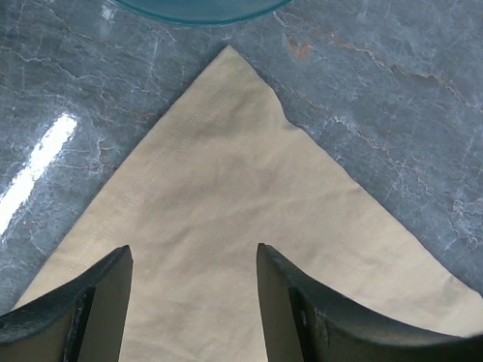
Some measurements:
- jaw tips to the tan cloth at (x=221, y=218) forward along the gripper's pointing direction: 7.1cm
- the tan cloth at (x=221, y=218) lateral displacement from the jaws: right: 1.7cm
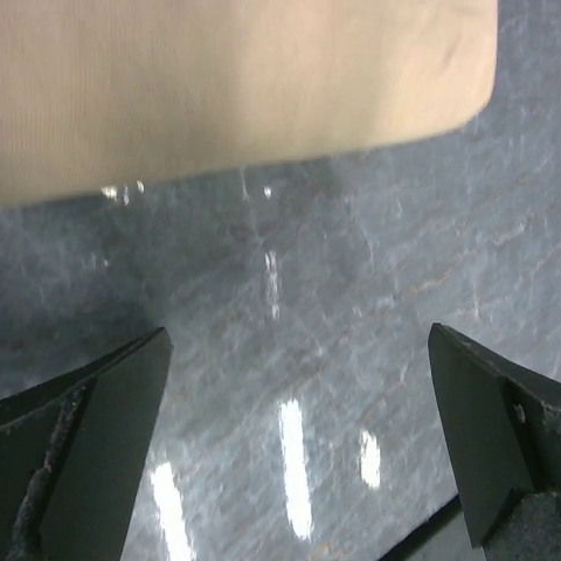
- jaw tips to the tan t-shirt at (x=202, y=94) forward along the gripper's pointing direction: 1.4cm
- the tan t-shirt at (x=202, y=94) lateral displacement from the jaws: left: 2.0cm
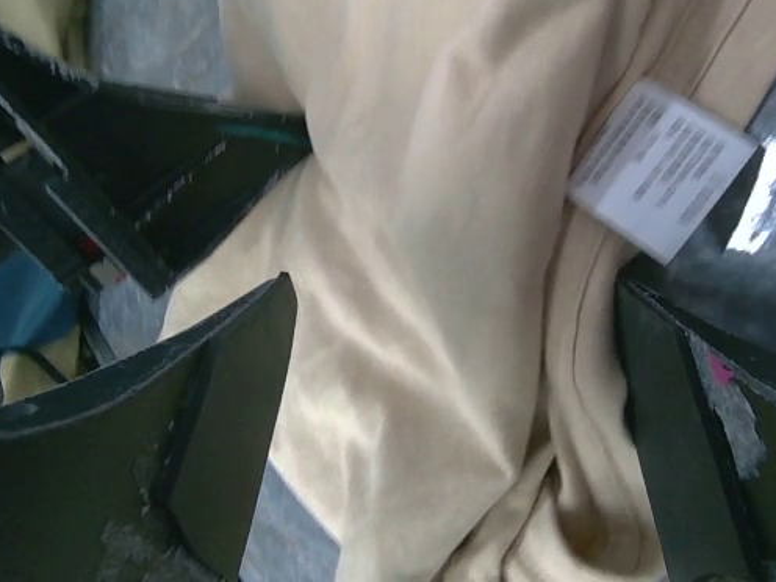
- jaw tips to the white label forward along the gripper's pointing direction: 1.1cm
- the white label lateral displacement from the jaws: right: 4.5cm
